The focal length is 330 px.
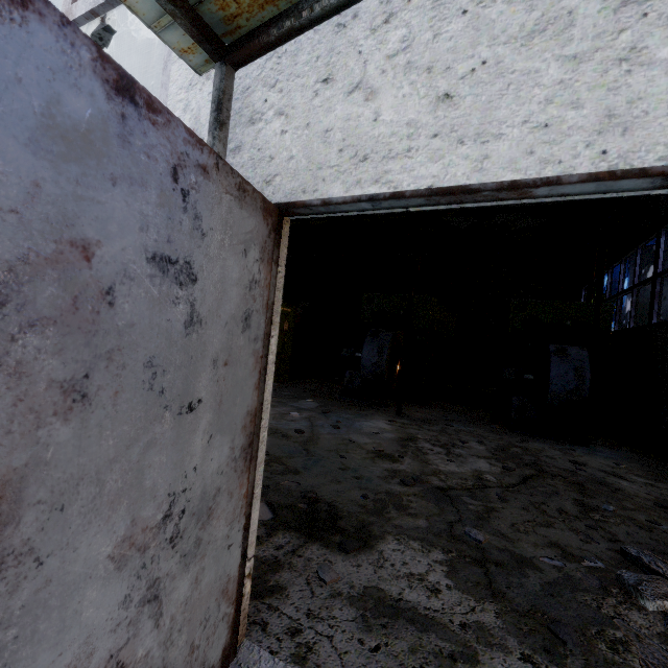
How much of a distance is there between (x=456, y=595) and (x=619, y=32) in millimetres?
2896

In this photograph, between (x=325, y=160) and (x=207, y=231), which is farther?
(x=325, y=160)

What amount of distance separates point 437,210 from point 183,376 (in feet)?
44.9

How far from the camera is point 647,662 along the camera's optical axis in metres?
1.84

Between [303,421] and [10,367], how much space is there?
573cm

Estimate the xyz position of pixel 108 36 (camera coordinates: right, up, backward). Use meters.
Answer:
(-4.36, 5.75, -6.45)

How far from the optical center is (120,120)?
767 millimetres

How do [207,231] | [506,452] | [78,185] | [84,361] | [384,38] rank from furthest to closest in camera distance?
[506,452] → [384,38] → [207,231] → [84,361] → [78,185]

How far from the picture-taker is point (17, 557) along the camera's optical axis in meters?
0.65

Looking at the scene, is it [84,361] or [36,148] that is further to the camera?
[84,361]

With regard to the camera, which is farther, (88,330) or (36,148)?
(88,330)

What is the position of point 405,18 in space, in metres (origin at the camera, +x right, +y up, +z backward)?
(0.28, 1.25, -1.32)

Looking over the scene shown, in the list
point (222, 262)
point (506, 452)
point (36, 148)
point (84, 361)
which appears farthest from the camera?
point (506, 452)

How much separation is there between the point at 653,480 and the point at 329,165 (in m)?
6.54

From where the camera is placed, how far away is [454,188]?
1205 mm

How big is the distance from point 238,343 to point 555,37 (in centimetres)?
152

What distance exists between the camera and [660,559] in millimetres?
2680

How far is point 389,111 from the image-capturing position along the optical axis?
1329 mm

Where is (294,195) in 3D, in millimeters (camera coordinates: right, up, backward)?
(-177, 624, -1508)

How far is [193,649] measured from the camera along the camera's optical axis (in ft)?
4.10

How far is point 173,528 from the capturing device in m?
1.08

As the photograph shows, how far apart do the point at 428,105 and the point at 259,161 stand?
2.61 feet

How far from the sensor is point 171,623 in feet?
3.66
